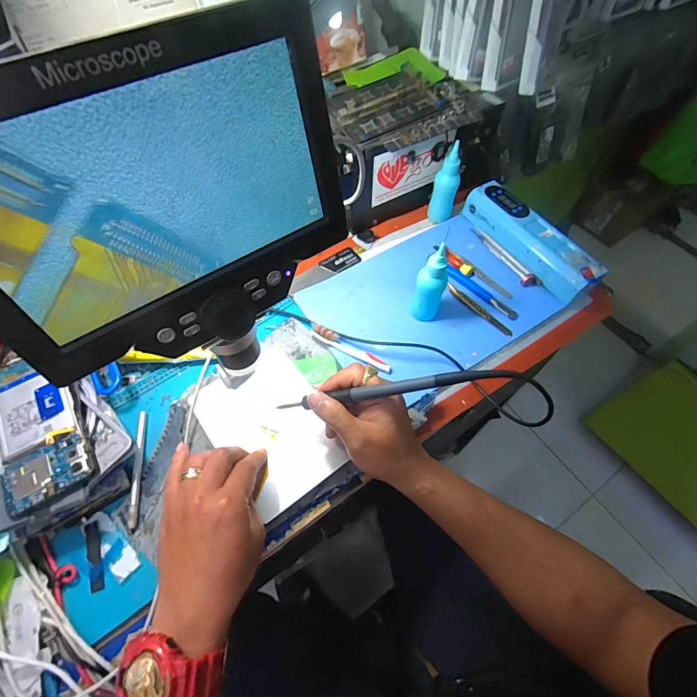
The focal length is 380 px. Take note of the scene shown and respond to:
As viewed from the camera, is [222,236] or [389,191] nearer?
[222,236]

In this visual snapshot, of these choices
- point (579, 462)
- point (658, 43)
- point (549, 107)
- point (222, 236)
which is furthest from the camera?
point (579, 462)

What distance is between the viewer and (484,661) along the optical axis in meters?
0.461

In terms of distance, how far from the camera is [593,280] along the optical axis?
47.3 centimetres

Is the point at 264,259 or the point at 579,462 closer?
the point at 264,259

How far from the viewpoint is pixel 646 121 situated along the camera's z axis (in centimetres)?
110.8

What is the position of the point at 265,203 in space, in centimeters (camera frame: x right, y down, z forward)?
(-4.5, -7.8, 20.6)

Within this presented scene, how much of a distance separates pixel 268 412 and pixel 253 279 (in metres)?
0.231

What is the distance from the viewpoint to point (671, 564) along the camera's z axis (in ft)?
3.546

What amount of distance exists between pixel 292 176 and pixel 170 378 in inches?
13.07

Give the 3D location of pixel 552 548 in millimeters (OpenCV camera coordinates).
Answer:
(194, 190, 363)

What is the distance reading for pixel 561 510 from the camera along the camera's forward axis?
126.4 centimetres

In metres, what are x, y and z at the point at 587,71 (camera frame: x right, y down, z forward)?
(0.430, -0.499, 0.688)

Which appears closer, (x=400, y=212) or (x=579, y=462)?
(x=400, y=212)

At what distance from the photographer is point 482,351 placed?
471 mm

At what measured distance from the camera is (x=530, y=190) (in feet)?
4.724

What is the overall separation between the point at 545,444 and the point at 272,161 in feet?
4.255

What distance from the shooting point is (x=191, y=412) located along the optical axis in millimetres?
421

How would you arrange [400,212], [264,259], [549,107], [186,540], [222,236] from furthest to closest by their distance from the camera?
[549,107] > [400,212] > [186,540] > [264,259] > [222,236]

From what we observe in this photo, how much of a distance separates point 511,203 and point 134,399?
556 mm

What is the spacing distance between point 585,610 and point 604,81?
3.340ft

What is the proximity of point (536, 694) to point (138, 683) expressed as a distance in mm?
406

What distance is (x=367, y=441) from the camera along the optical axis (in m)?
0.346
